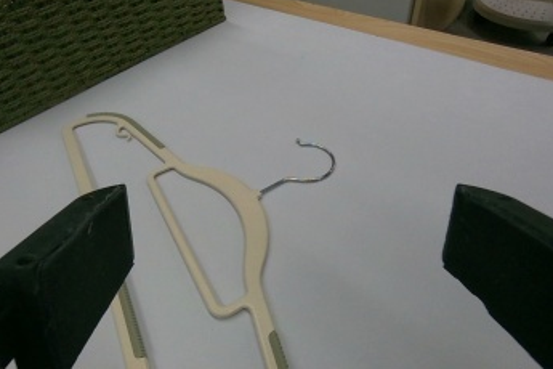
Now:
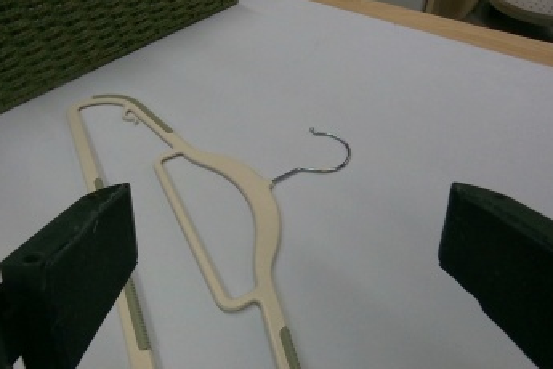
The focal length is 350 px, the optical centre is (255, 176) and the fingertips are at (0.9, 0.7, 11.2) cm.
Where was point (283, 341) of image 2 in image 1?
[272, 345]
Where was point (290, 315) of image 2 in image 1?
[279, 319]
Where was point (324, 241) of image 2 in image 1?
[311, 248]
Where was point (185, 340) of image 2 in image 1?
[178, 347]
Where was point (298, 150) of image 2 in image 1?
[285, 161]
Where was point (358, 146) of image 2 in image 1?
[342, 156]
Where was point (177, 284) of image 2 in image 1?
[170, 294]
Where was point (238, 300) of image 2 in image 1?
[229, 307]
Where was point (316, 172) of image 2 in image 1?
[302, 182]
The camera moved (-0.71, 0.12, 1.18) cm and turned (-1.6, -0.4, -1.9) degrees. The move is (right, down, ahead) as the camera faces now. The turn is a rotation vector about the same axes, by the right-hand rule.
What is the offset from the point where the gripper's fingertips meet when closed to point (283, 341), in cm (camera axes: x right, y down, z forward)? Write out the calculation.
In image 1: (272, 345)
Lens distortion: small
Without the rotation = (272, 345) rotated by (1.6, 0.4, 1.9) degrees = (269, 334)
Shift in x = 269 - 283 = -14 px
Pixels from centre = 269 - 255 = 14 px
Depth = (focal length · move right - pixels from centre · move ahead) / shift = (350 · (-0.71) - 14 · 1.18) / (-14) = (-248.5 - 16.52) / (-14) = -265.02 / (-14) = 18.9 cm
Right of the camera = (x - centre x) · depth / focal length = (283 - 255) · 18.9 / 350 = 1.5 cm
Down from the camera = (y - centre y) · depth / focal length = (341 - 176) · 18.9 / 350 = 8.9 cm
Offset = (right, down, depth) - fingertips = (1.5, 8.9, 18.9) - (0.9, 0.7, 11.2) = (0.6, 8.2, 7.7) cm
Would the fingertips close on that exact spot? no
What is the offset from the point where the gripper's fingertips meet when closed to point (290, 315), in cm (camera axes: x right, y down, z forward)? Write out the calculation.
In image 1: (279, 319)
Lens distortion: small
Without the rotation = (279, 319) rotated by (1.6, 0.4, 1.9) degrees = (277, 309)
Shift in x = 277 - 290 = -13 px
Pixels from centre = 277 - 255 = 22 px
Depth = (focal length · move right - pixels from centre · move ahead) / shift = (350 · (-0.71) - 22 · 1.18) / (-13) = (-248.5 - 25.96) / (-13) = -274.46 / (-13) = 21.1 cm
Right of the camera = (x - centre x) · depth / focal length = (290 - 255) · 21.1 / 350 = 2.1 cm
Down from the camera = (y - centre y) · depth / focal length = (315 - 176) · 21.1 / 350 = 8.4 cm
Offset = (right, down, depth) - fingertips = (2.1, 8.4, 21.1) - (0.9, 0.7, 11.2) = (1.2, 7.7, 9.9) cm
Would the fingertips close on that exact spot? no
